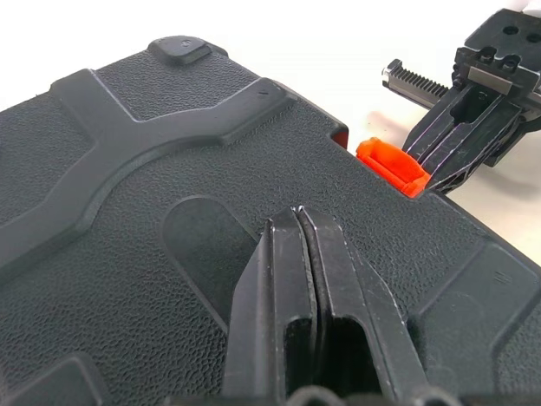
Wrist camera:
(1) Estimate the camera's range to the surface at x=264, y=300.
A. 0.061 metres B. 0.140 metres C. 0.092 metres
Solution: A. 0.061 metres
(2) Give the 3D distance separating the surface at x=294, y=282 and the surface at x=195, y=65.
A. 0.183 metres B. 0.125 metres
Solution: B. 0.125 metres
(3) Distance of the surface at x=145, y=229 from the lens?
A. 0.153 metres B. 0.105 metres
Solution: B. 0.105 metres
(4) what is distance between the surface at x=171, y=163 and the surface at x=418, y=217
A. 0.045 metres B. 0.084 metres C. 0.297 metres D. 0.158 metres
Solution: B. 0.084 metres
(5) Quick one: depth of the surface at x=294, y=282?
A. 0.007 metres B. 0.031 metres C. 0.063 metres D. 0.015 metres
Solution: C. 0.063 metres
(6) Check which of the surface at x=159, y=387 and the surface at x=418, y=217 is farther from the camera.
A. the surface at x=159, y=387 B. the surface at x=418, y=217
Solution: B. the surface at x=418, y=217
(7) quick check: the surface at x=171, y=163 or the surface at x=195, y=65 closer to cam?
A. the surface at x=195, y=65 B. the surface at x=171, y=163
Solution: B. the surface at x=171, y=163
